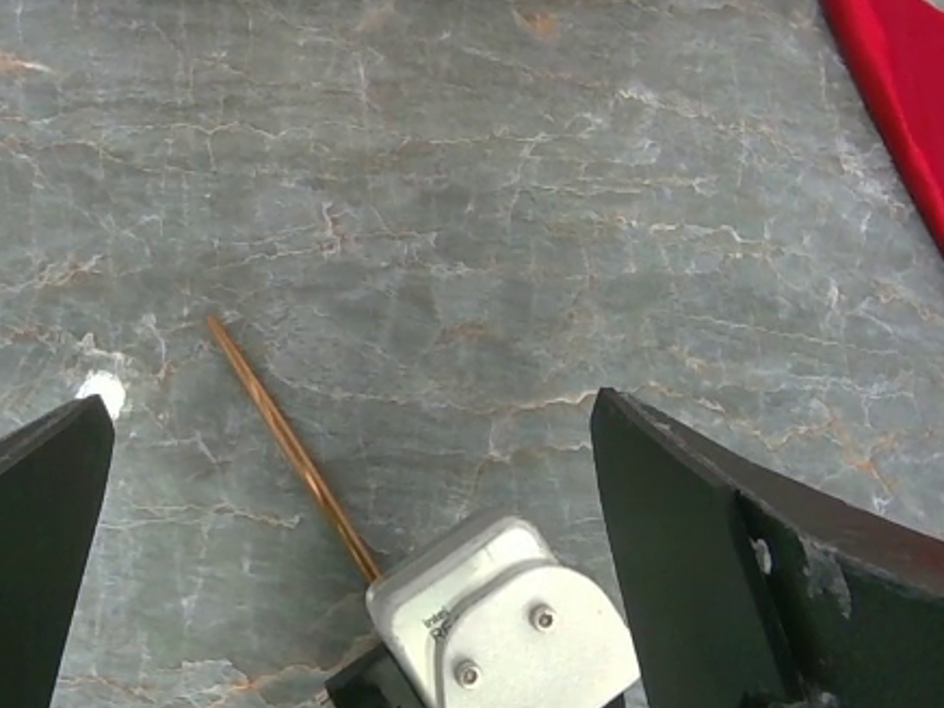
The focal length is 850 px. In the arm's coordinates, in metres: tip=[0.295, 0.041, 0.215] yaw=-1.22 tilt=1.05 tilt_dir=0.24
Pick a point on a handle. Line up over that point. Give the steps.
Handle: pixel (293, 449)
Spot straight below the gripper: (260, 432)
Offset right in the picture ≈ 0.013 m
Offset up in the picture ≈ -0.007 m
Picture right, in the arm's axes = (cos(yaw), sin(yaw)) = (cos(-1.22), sin(-1.22)) = (0.344, -0.939)
Picture up, in the arm's axes = (-sin(yaw), cos(yaw)) = (0.939, 0.344)
Move = offset right * picture right + offset up * picture up = 0.013 * (0.344, -0.939) + (-0.007) * (0.939, 0.344) = (-0.002, -0.015) m
Target = tip + move = (0.295, 0.041) + (-0.002, -0.015) = (0.293, 0.026) m
Distance to move = sqrt((-0.002)^2 + (-0.015)^2) = 0.015 m
Lined up before moving (within 0.02 m)? 0.015 < 0.02, so yes
